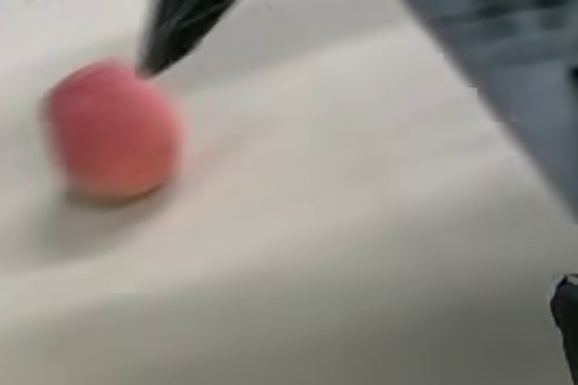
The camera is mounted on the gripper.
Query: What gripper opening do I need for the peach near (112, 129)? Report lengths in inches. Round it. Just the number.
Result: 2
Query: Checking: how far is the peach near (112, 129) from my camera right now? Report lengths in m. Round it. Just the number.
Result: 0.37
